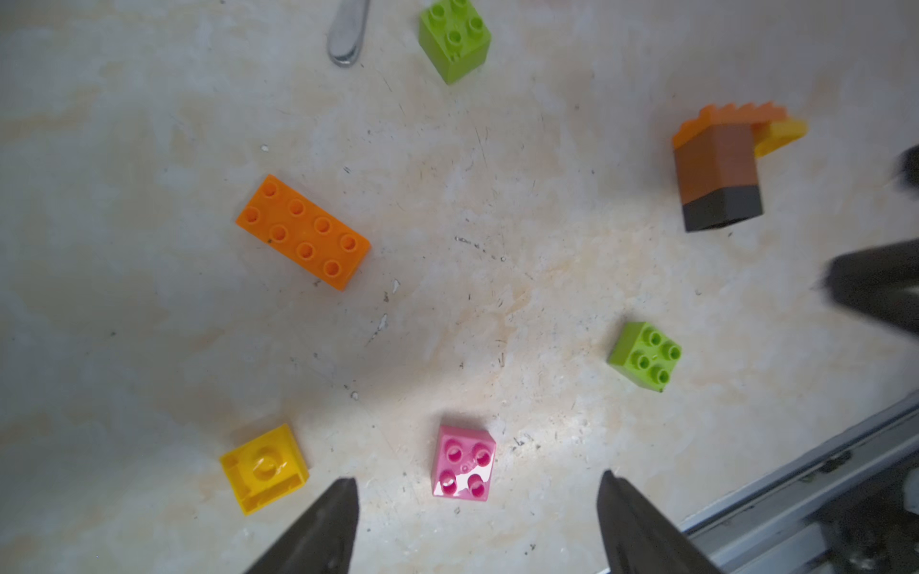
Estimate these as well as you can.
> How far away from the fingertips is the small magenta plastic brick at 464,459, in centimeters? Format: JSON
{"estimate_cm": 8.6}
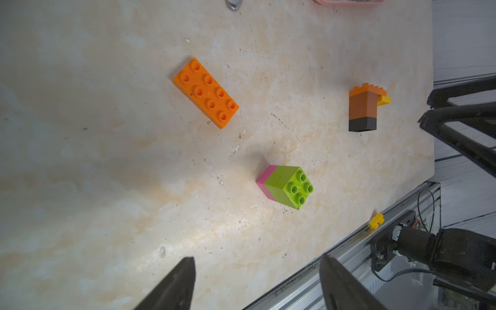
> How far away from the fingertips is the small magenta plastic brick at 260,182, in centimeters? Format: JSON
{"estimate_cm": 12.2}
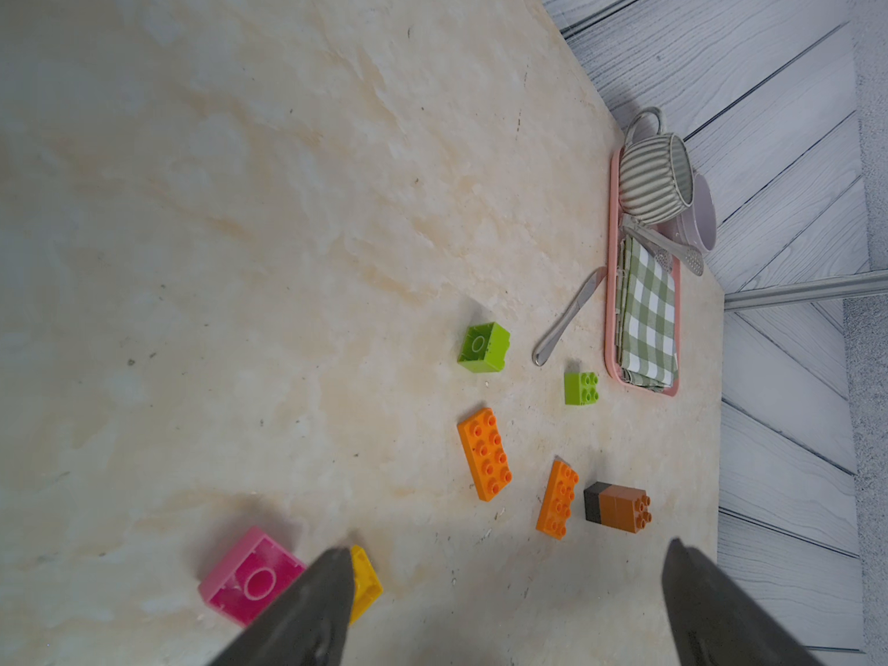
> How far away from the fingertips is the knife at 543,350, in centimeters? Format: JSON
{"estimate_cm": 29.9}
